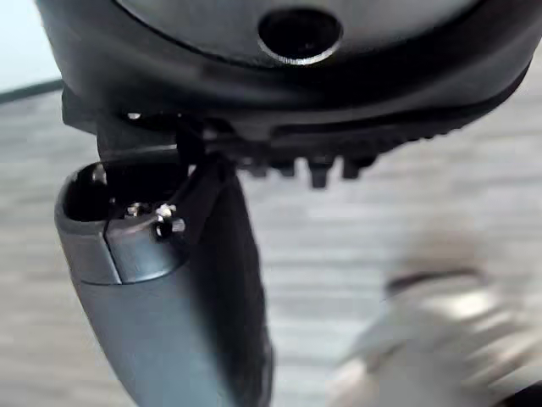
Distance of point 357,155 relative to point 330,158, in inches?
0.3
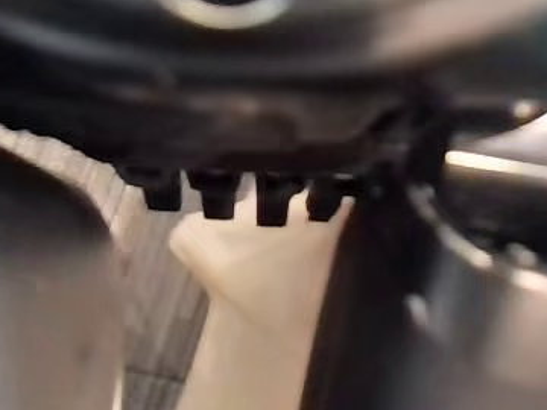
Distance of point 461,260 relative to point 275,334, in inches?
5.1
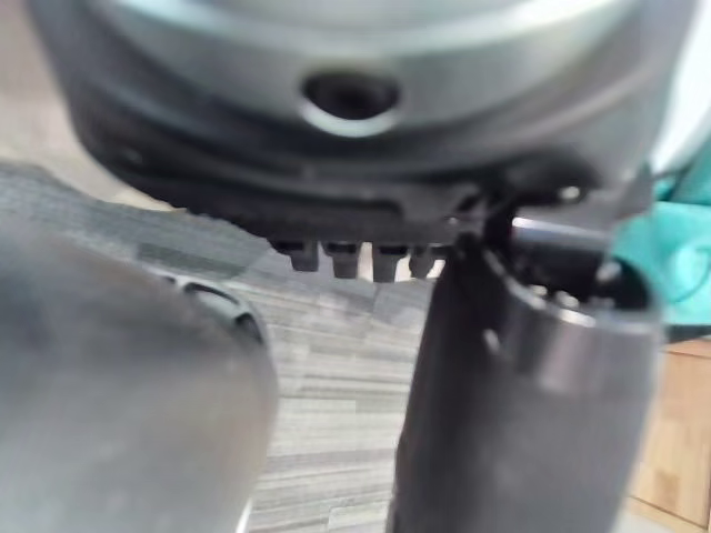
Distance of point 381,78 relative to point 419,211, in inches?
0.9
